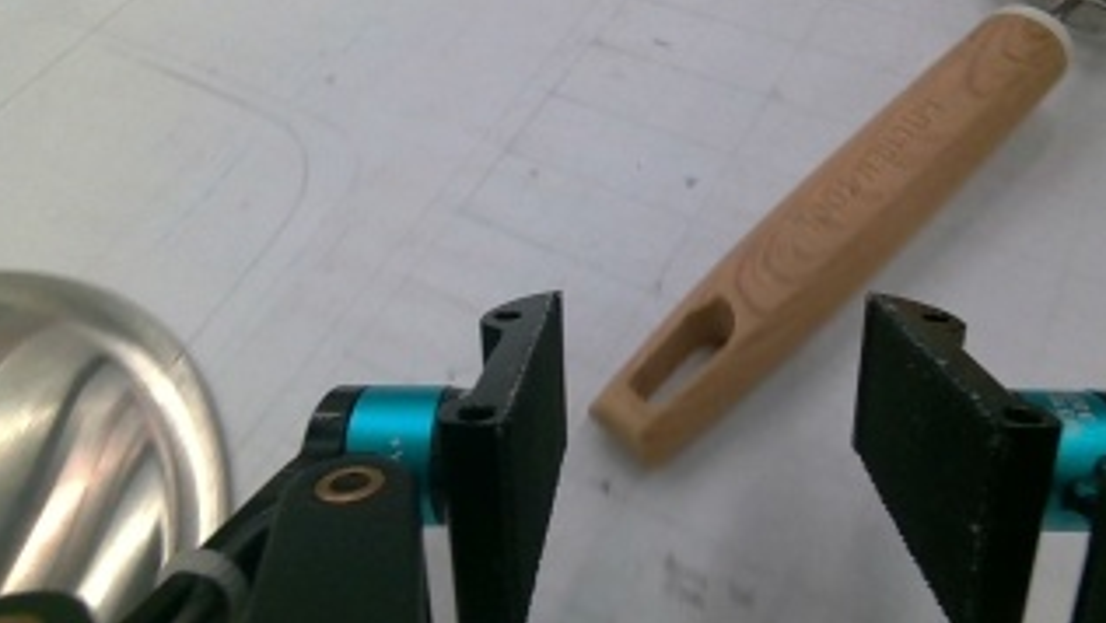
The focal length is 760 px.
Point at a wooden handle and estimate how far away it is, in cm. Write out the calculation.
Position in the image: (806, 257)
Opposite edges: (794, 189), (873, 268)
Size in pixels = sqrt((873 - 794)^2 + (268 - 189)^2) = 112 px
Actual size ≈ 2.1 cm
Distance = focal length * actual size / size in pixels = 760 * 2.1 / 112 = 14.2 cm
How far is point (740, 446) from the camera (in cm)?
13.6
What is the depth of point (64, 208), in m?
0.177
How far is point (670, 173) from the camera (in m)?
0.169
